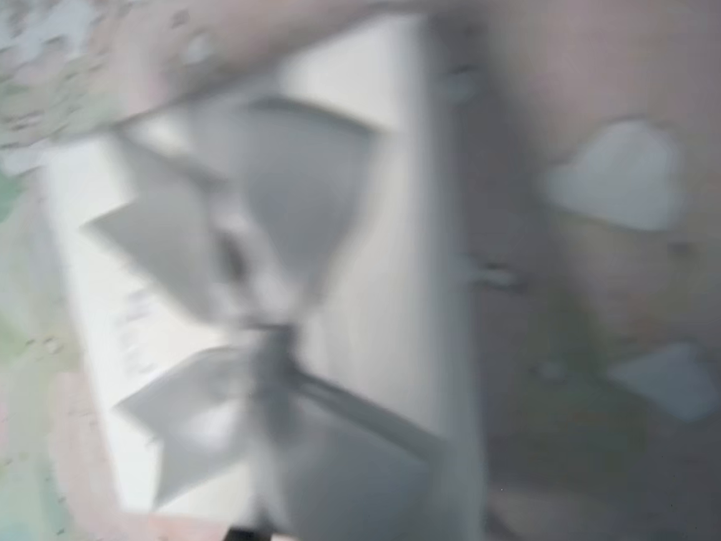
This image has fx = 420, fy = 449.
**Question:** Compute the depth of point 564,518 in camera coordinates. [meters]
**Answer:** 0.093 meters

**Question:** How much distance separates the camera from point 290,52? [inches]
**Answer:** 3.6 inches

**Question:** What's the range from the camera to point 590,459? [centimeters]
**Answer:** 9.0 centimeters

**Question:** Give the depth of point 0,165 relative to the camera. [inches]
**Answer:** 5.0 inches

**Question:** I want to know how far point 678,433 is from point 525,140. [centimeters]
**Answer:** 5.7 centimeters

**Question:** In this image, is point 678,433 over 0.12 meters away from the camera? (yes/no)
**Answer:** no

